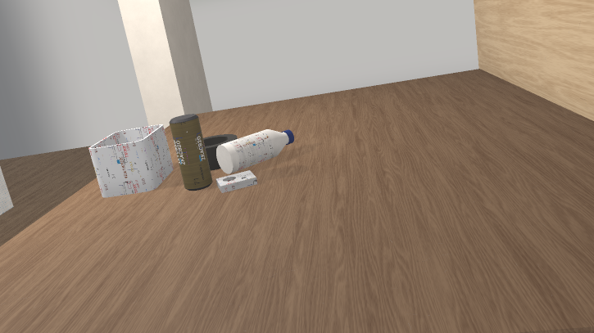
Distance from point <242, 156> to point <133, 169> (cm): 21 centimetres
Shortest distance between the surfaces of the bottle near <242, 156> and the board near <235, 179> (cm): 3 centimetres
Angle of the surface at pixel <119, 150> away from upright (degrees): 0°
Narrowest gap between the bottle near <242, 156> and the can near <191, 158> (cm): 4 centimetres
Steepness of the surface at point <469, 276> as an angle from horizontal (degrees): 0°
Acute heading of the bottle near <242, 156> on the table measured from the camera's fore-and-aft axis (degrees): 54°
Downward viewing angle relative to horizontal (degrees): 17°
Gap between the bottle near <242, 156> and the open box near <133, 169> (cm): 12 centimetres
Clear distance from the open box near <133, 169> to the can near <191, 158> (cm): 7 centimetres
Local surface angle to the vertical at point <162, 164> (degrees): 0°
